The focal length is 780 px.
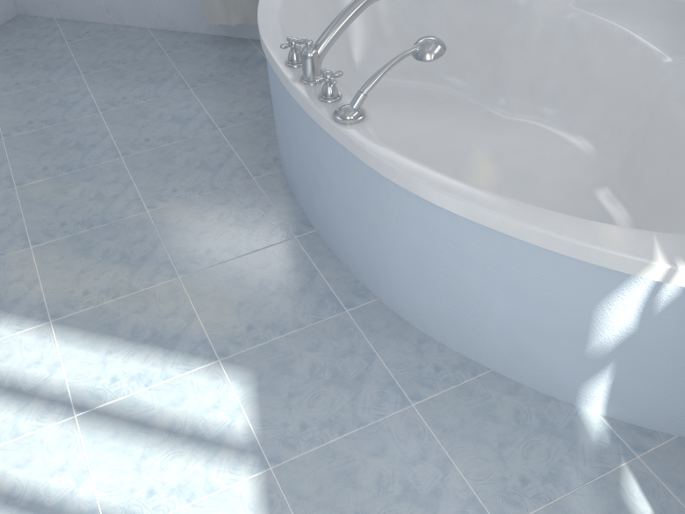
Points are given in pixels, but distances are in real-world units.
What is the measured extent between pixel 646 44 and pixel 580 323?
3.48ft

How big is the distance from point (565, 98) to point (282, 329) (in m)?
1.22

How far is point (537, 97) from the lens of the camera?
98.9 inches

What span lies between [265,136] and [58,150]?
688mm

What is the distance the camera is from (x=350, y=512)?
153 cm

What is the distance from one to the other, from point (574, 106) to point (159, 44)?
1720 millimetres

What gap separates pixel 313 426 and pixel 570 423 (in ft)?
1.79

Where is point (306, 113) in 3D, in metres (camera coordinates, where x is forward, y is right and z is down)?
(1.93, -0.09, -0.36)

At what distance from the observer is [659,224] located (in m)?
1.97

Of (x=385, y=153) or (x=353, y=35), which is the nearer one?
(x=385, y=153)

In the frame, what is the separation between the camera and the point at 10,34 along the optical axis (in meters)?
3.35

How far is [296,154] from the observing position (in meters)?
2.14

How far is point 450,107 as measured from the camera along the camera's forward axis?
262 centimetres

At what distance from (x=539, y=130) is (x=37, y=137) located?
5.53 ft

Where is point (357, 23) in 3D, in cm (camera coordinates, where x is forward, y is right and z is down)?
(273, 5, -83)

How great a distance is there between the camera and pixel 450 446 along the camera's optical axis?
5.32ft

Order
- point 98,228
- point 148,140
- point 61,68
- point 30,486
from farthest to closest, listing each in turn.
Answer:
point 61,68
point 148,140
point 98,228
point 30,486

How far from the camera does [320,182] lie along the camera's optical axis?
201 centimetres

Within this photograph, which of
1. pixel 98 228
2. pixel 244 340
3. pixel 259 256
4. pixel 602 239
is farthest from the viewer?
pixel 98 228

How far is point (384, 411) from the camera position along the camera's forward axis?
1.70 m

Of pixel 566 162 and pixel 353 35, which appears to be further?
pixel 353 35

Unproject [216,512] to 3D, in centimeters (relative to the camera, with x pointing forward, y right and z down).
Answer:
(155, -25, 50)

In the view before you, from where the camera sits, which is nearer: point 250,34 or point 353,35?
point 353,35
